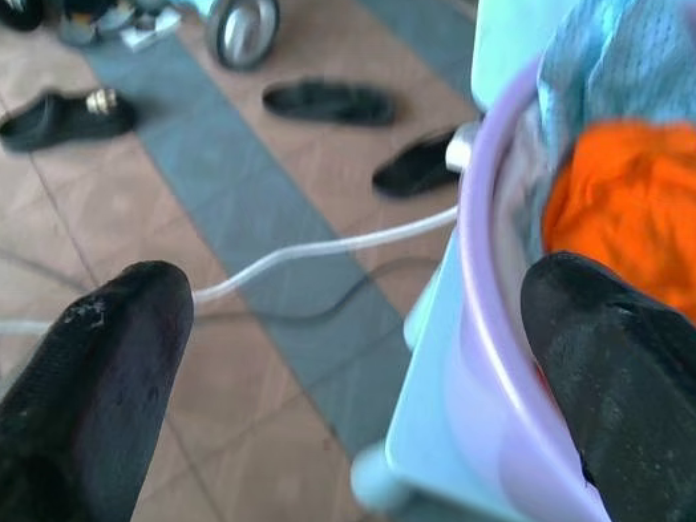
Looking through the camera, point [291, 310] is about 89.7 cm away.
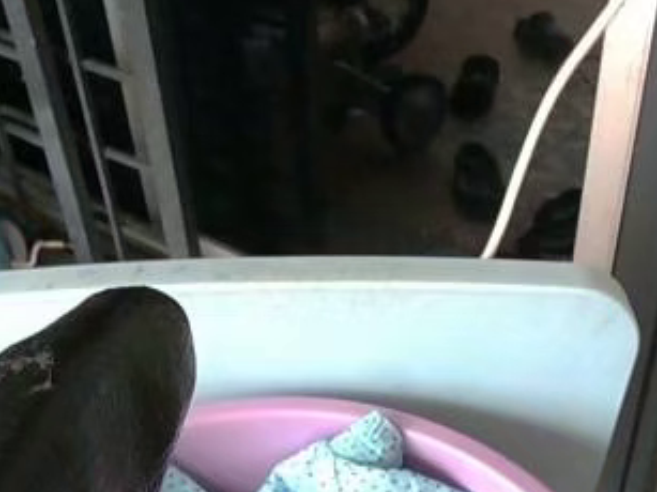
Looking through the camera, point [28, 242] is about 144.1 cm away.
